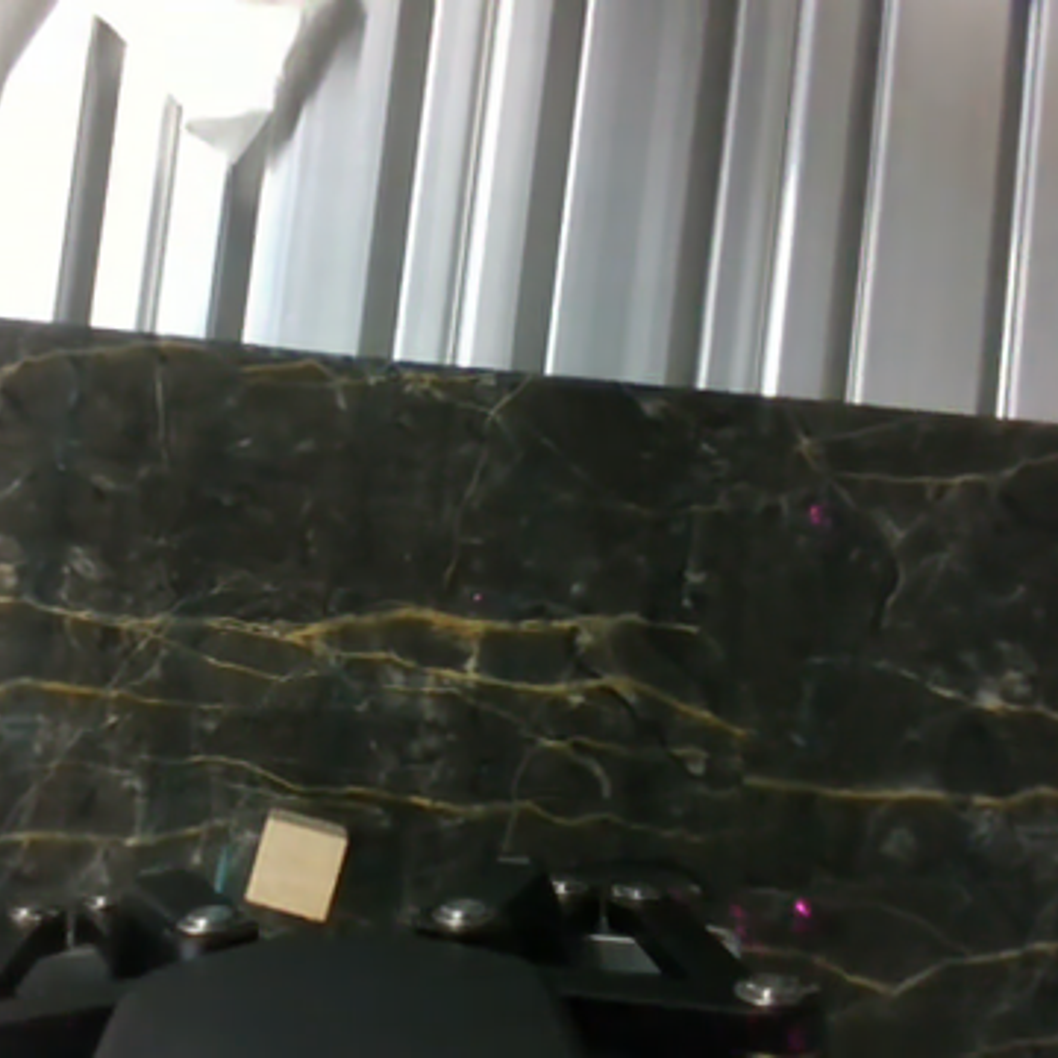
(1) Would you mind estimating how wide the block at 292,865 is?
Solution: About 2.1cm.
